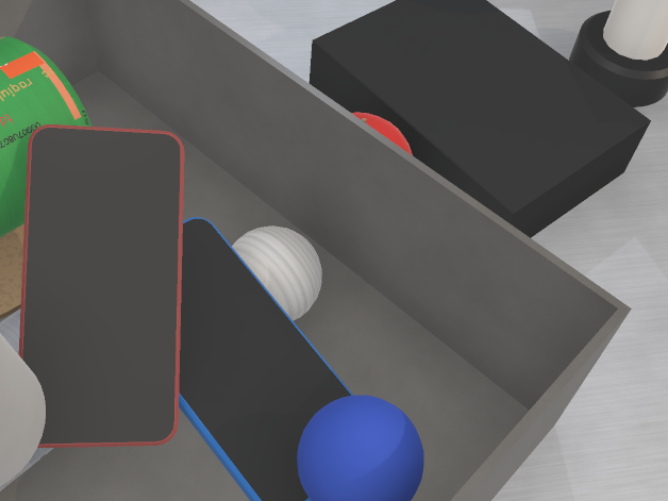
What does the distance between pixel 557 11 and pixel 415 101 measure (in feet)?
0.74

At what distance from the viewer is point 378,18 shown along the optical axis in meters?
0.60

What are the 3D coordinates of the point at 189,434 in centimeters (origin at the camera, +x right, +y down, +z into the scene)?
(-7.7, 9.8, 45.2)

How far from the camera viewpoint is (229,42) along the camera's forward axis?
473 millimetres

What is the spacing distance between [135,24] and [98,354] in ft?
0.79

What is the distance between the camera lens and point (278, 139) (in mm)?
496

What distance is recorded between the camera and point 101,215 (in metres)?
0.39

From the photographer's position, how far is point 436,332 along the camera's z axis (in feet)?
1.63

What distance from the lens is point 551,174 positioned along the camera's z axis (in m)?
0.52

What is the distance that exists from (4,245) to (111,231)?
8.7 centimetres

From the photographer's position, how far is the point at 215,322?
0.42 meters

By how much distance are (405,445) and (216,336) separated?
114mm

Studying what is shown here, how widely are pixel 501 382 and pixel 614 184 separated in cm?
19.0

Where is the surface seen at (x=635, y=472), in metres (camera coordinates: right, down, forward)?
(0.164, 0.121, 0.462)

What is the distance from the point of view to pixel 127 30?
1.797 ft

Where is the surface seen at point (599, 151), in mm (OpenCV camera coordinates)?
(166, -62, 534)

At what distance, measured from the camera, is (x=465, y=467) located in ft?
1.49
